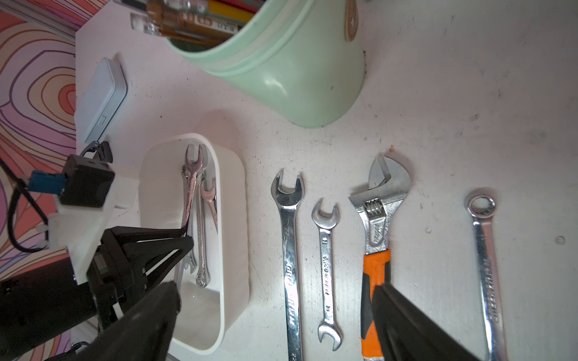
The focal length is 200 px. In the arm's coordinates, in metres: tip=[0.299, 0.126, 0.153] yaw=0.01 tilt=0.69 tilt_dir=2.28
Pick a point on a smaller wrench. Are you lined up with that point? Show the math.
Smaller wrench: pixel (209, 194)
Where the gripper would land if lowered straight down: (343, 235)
Error right in the image: about -0.202 m
Error up in the image: about 0.039 m
Image right, in the arm's axes = (cos(yaw), sin(yaw)) = (cos(0.01), sin(0.01)) = (1.000, 0.010)
Image up, in the arm's axes = (-sin(yaw), cos(yaw)) = (-0.010, 1.000)
Move = error right * image right + error up * image up = -0.202 * (1.000, 0.010) + 0.039 * (-0.010, 1.000) = (-0.202, 0.037) m
Target = tip + move = (0.299, 0.126) + (-0.202, 0.037) = (0.097, 0.163) m
Distance to move = sqrt((-0.202)^2 + 0.037^2) = 0.205 m
Lined up (within 0.02 m)? 0.205 >= 0.02, so no
